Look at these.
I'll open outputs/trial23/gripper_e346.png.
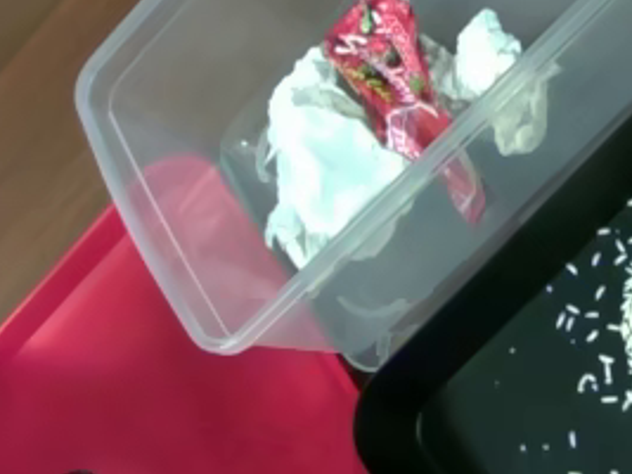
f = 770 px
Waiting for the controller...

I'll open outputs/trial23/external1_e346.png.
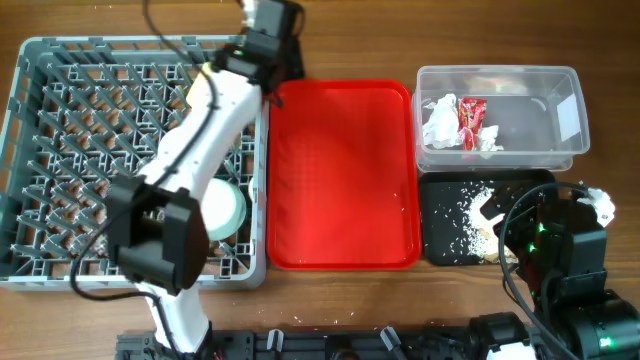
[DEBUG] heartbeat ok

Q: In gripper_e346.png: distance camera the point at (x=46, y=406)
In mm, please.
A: 504 mm.
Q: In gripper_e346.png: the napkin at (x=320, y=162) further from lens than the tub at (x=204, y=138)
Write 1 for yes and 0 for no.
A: 0
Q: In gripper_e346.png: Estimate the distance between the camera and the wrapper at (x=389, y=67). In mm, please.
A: It's roughly 376 mm from the lens.
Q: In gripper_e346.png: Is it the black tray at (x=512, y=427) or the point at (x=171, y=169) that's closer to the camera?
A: Closer: the black tray at (x=512, y=427)
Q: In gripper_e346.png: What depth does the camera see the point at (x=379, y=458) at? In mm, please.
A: About 336 mm.
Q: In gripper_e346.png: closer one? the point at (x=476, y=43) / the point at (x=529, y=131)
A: It's the point at (x=529, y=131).
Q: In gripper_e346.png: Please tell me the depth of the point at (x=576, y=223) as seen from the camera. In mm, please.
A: Around 318 mm.
